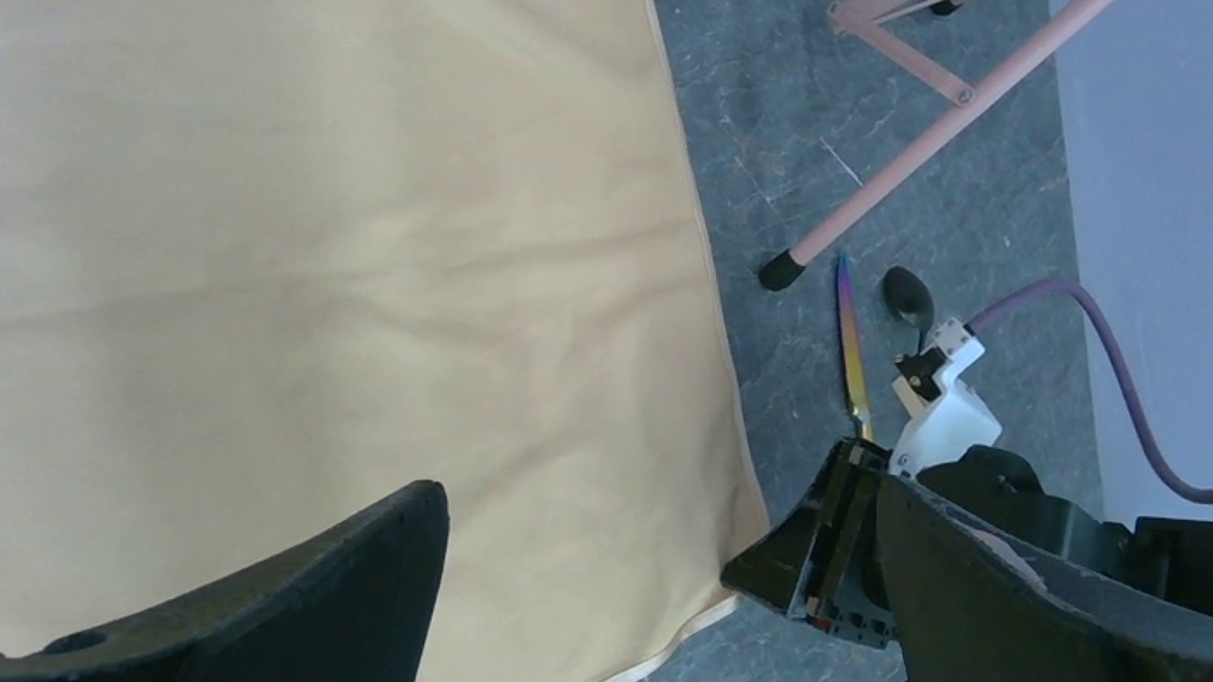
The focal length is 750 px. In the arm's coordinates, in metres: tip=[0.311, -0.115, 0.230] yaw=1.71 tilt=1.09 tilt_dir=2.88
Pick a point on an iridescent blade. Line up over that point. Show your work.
Iridescent blade: at (853, 349)
Where the gripper would land: (356, 470)
Gap right in the picture ≈ 0.339 m
Gap up in the picture ≈ 0.080 m
Picture right, in the arm's axes = (cos(yaw), sin(yaw)) = (cos(1.71), sin(1.71)) = (-0.139, 0.990)
Picture up, in the arm's axes = (-sin(yaw), cos(yaw)) = (-0.990, -0.139)
Move = gap right · picture right + gap up · picture up = 0.339 · (-0.139, 0.990) + 0.080 · (-0.990, -0.139) = (-0.126, 0.324) m
Goal = tip + move = (0.311, -0.115) + (-0.126, 0.324) = (0.185, 0.209) m
Distance to move = √((-0.126)² + 0.324²) = 0.348 m
Lined up already (within 0.02 m)? 0.348 ≥ 0.02, so no
